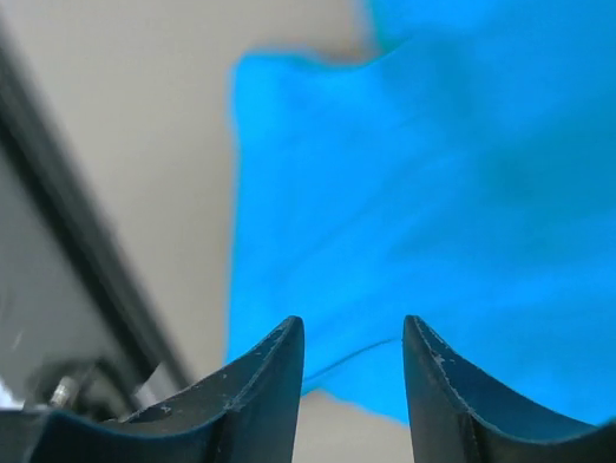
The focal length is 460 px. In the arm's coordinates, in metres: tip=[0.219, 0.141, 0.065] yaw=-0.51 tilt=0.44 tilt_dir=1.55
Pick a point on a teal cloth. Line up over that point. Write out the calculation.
Teal cloth: at (519, 180)
Going straight down, the gripper lands at: (380, 256)
Gap right in the picture ~ 0.050 m
Gap up in the picture ~ 0.038 m
Picture right, in the arm's axes = (cos(yaw), sin(yaw)) = (cos(-0.51), sin(-0.51)) = (0.873, -0.488)
Picture up, in the arm's axes = (-sin(yaw), cos(yaw)) = (0.488, 0.873)
Move = gap right * picture right + gap up * picture up = 0.050 * (0.873, -0.488) + 0.038 * (0.488, 0.873) = (0.062, 0.009) m
Goal = tip + move = (0.219, 0.141) + (0.062, 0.009) = (0.281, 0.150) m
Length of the move = sqrt(0.062**2 + 0.009**2) = 0.063 m
Lined up to begin with (within 0.02 m)? 0.063 >= 0.02, so no
